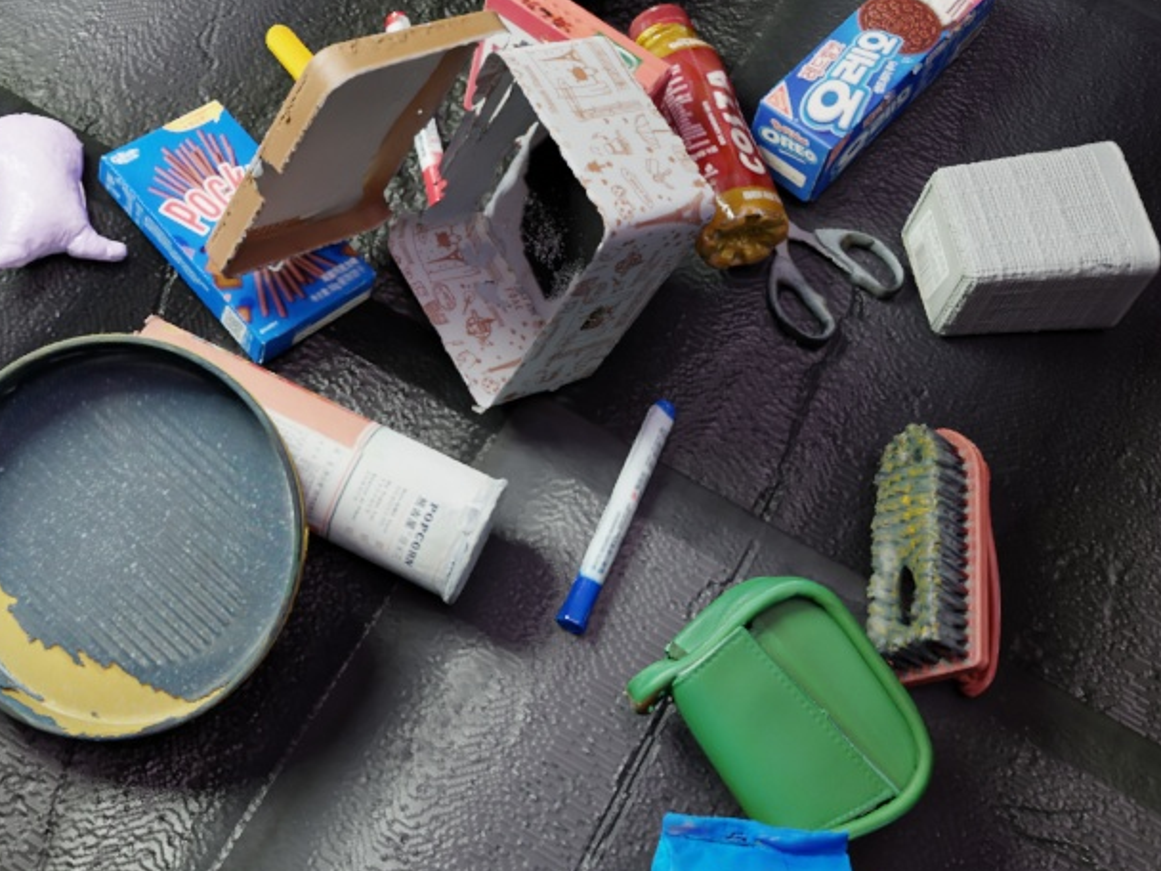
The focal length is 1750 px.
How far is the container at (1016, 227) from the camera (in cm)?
104.4
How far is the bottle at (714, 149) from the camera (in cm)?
107.4
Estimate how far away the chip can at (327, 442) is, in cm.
93.4
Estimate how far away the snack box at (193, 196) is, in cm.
102.4
